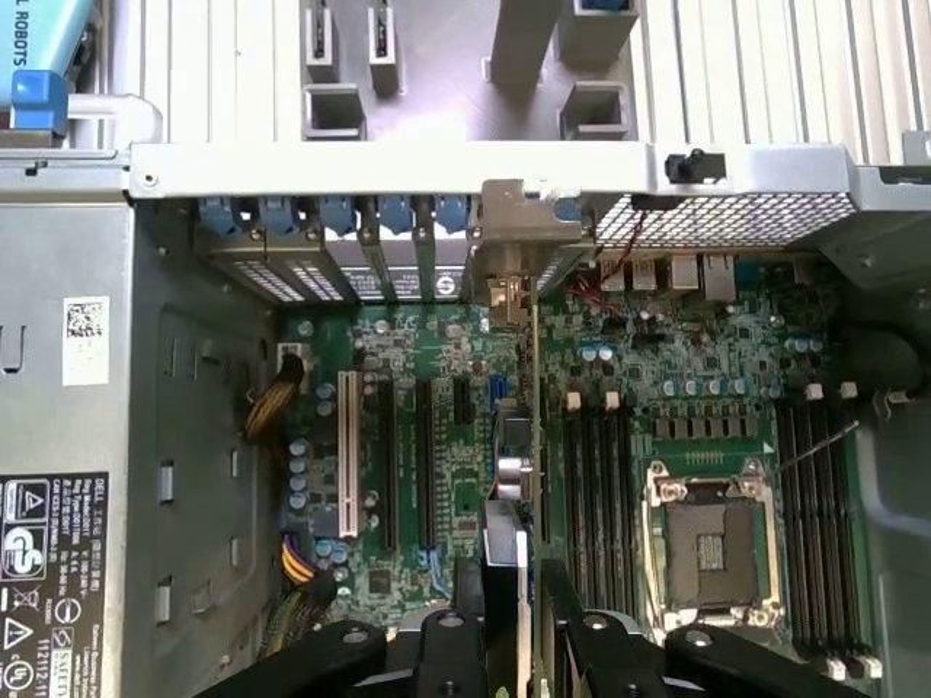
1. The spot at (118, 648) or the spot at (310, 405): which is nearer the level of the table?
The spot at (310, 405).
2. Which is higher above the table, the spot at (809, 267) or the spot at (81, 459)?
The spot at (81, 459).
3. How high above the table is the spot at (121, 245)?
155 mm.
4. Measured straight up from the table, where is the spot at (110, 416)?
149 mm.
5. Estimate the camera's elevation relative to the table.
321 mm.
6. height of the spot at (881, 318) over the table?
41 mm.
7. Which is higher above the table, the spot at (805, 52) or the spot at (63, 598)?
The spot at (63, 598).
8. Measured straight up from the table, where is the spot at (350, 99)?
34 mm.
